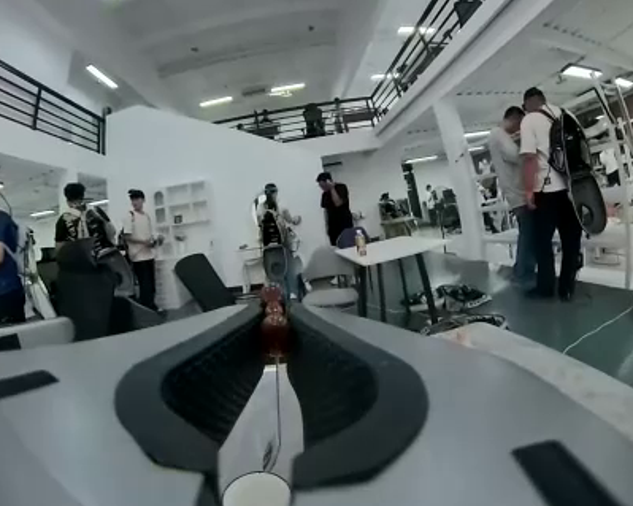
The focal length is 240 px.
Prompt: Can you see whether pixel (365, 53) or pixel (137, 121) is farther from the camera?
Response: Pixel (365, 53)

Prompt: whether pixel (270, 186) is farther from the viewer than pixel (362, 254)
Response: Yes

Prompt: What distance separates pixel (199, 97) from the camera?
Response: Around 6.23 m

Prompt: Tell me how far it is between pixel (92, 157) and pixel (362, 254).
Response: Around 4.48 m

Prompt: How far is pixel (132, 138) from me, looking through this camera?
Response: Around 3.03 m

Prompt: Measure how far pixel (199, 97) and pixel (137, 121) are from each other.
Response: Around 4.43 m

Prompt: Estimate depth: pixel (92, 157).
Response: Around 2.78 m

